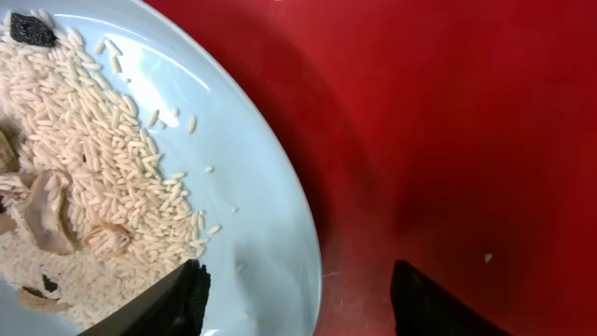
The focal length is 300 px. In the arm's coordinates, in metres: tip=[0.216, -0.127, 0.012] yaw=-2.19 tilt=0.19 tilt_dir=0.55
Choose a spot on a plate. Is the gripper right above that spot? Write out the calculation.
Plate: at (266, 238)
Going straight down, the gripper lands at: (302, 249)
Error right in the picture: about -0.015 m
Error up in the picture: about 0.002 m
Picture right, in the arm's axes = (cos(yaw), sin(yaw)) = (cos(-2.19), sin(-2.19)) = (-0.580, -0.814)
Picture up, in the arm's axes = (-sin(yaw), cos(yaw)) = (0.814, -0.580)
Move = error right * picture right + error up * picture up = -0.015 * (-0.580, -0.814) + 0.002 * (0.814, -0.580) = (0.010, 0.011) m
Goal = tip + move = (0.216, -0.127) + (0.010, 0.011) = (0.226, -0.116) m
Distance to move = sqrt(0.010^2 + 0.011^2) = 0.015 m
Lined up (within 0.02 m)? 0.015 < 0.02, so yes
